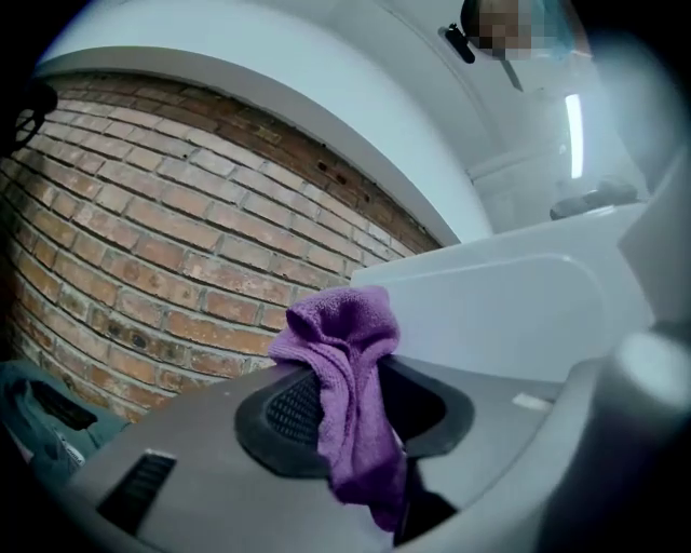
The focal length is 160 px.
If you stretched a string from point 425,389 straight to point 225,368, how long would it be?

It's about 0.368 meters.

Is it more than 0.4 meters from the camera to point 248,277? (yes/no)

no

Estimate the camera's range to point 330,371.

Depth: 0.090 meters.

distance camera point 293,377

It's 0.075 meters away.

How distant is point 248,277 from point 279,143?

That's roughly 0.401 meters.

